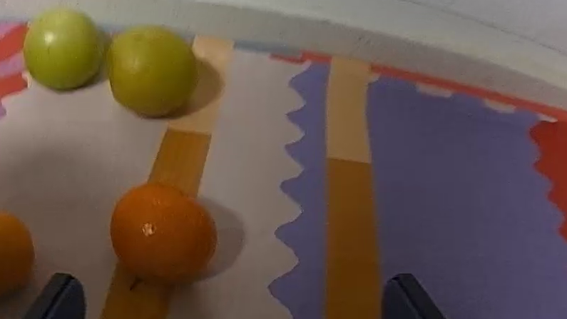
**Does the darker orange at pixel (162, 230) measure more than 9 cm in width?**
No.

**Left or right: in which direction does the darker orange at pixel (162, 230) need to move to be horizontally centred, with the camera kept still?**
Right.

